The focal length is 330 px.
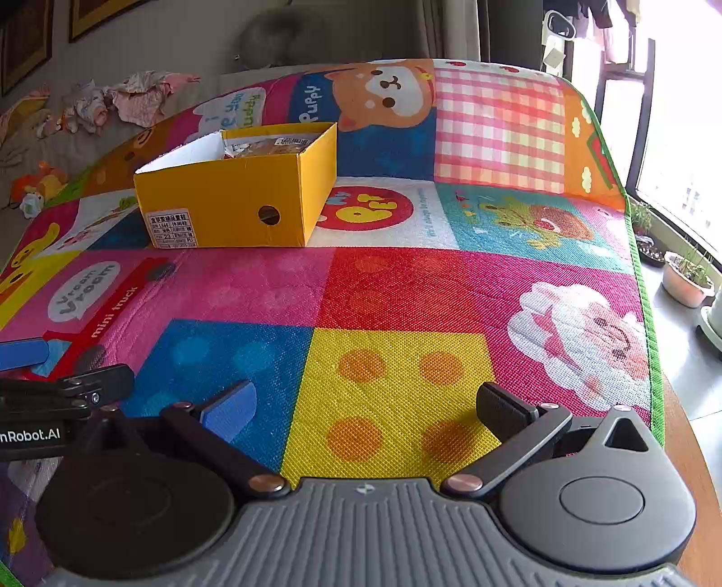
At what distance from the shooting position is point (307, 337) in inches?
7.56

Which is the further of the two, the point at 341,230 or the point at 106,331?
the point at 341,230

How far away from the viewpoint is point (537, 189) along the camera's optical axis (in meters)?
0.421

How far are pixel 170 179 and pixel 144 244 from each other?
9.8 cm

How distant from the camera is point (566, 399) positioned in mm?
152

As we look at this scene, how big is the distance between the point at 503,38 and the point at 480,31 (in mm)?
132

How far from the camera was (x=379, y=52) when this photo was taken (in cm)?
103.3

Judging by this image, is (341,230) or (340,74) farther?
(340,74)

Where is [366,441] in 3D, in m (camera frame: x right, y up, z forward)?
(0.000, -0.062, 0.140)

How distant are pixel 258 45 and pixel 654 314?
1.360 meters

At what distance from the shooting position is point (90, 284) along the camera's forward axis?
0.237m

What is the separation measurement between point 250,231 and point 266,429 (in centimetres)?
17.7

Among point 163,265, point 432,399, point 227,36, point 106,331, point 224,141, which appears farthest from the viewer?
point 227,36

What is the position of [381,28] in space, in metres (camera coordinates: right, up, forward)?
(0.063, 1.024, 0.970)

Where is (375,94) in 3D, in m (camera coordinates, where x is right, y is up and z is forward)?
(0.014, 0.283, 0.406)

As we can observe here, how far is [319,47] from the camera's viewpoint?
97.6 cm

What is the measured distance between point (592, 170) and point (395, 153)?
31.1 centimetres

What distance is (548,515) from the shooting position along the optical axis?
42 mm

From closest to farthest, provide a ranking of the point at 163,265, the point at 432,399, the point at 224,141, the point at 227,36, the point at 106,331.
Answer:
1. the point at 432,399
2. the point at 106,331
3. the point at 163,265
4. the point at 224,141
5. the point at 227,36

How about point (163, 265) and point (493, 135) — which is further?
point (493, 135)

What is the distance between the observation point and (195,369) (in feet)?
0.558

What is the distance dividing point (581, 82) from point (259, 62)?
10.129ft

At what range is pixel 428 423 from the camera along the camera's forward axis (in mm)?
148
